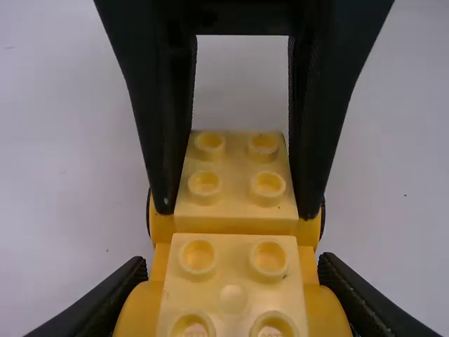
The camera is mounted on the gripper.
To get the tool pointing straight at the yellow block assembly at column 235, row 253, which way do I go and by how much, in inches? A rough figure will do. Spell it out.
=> Right by zero inches and up by one inch
